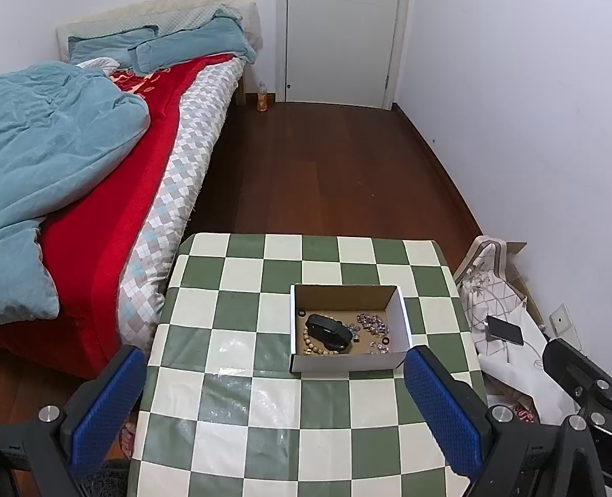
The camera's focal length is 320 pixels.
1. Would you say point x=91, y=109 lies more than 1200 mm from where the camera is? Return JSON.
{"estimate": false}
2. Who's closer to the camera, point x=327, y=479 or point x=178, y=117? Return JSON.
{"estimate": "point x=327, y=479"}
3. Depth reading at point x=329, y=218? (in millimetres) Return JSON.
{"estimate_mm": 1362}
